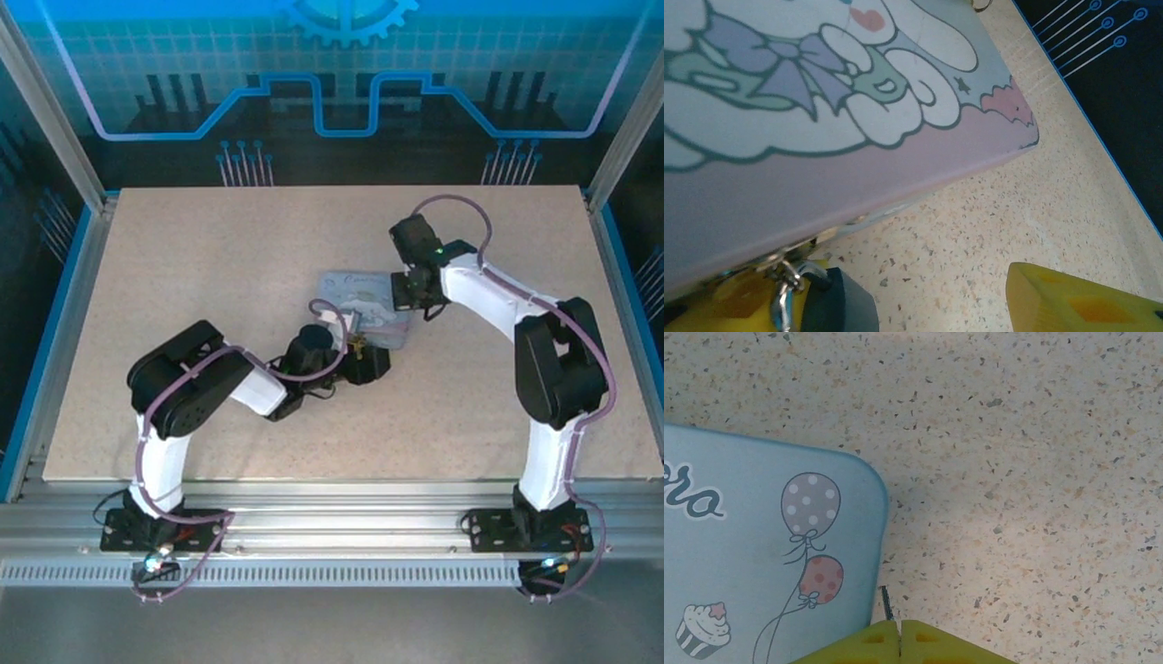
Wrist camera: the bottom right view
Query: What's the depth to the cupcake at [701, 630]? Give it in mm. No need to be exact. Digits only.
Result: 92
Query: How wide is the cupcake at [701, 630], for grasping purposes? Give it in mm. No need to be exact. Digits only.
Result: 14
